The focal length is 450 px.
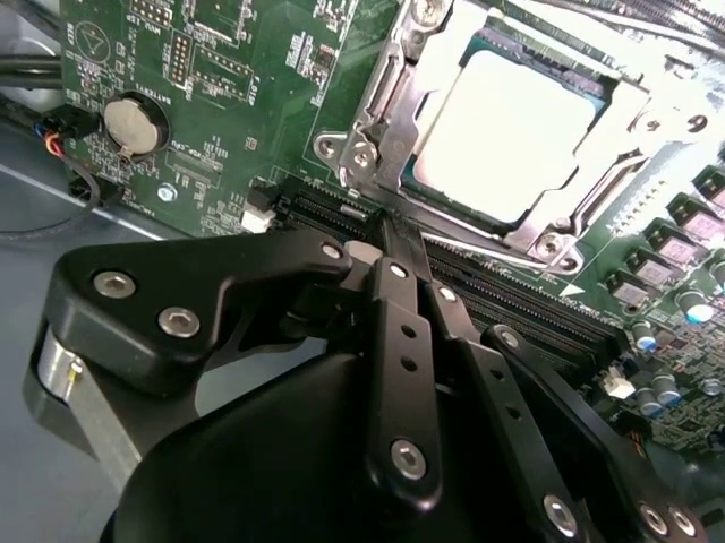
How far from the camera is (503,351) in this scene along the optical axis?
117mm

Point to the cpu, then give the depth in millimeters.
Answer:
[509,131], 131 millimeters

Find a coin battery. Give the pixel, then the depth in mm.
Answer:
[133, 122], 156 mm

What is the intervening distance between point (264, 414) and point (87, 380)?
0.03 metres

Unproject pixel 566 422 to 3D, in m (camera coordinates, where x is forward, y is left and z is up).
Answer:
(0.100, -0.046, -0.035)

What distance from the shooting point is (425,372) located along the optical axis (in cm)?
8.5

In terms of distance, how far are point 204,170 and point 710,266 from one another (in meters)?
0.18

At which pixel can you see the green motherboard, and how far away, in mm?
[215, 68], 145 mm

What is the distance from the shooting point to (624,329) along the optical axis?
17.2 cm

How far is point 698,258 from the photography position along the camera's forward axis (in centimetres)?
15.0

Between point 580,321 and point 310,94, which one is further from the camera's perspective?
point 580,321

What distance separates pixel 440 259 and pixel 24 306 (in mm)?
139

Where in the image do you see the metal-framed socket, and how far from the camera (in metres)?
[381, 112], 0.138 metres

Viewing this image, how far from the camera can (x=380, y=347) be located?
0.09m

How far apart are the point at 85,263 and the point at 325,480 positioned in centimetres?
5.3

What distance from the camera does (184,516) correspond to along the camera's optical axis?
0.172 ft

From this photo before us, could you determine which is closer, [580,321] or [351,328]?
[351,328]

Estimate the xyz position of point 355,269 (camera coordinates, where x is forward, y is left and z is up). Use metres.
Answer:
(0.122, 0.002, -0.001)

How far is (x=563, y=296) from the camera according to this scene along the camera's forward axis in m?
0.17

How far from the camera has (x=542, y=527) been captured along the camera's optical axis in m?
0.06

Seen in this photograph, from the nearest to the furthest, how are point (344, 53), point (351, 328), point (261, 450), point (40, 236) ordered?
point (261, 450)
point (351, 328)
point (344, 53)
point (40, 236)
